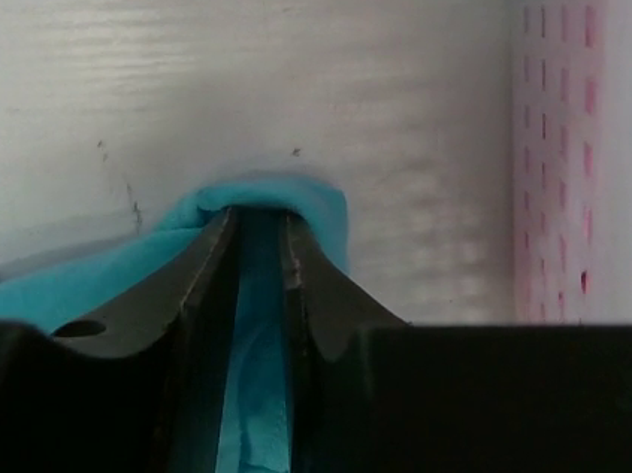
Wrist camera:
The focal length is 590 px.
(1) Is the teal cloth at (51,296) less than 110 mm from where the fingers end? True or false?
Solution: True.
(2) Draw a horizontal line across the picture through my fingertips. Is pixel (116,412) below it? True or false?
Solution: True.
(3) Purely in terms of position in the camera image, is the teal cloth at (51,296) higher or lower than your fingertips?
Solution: Lower.
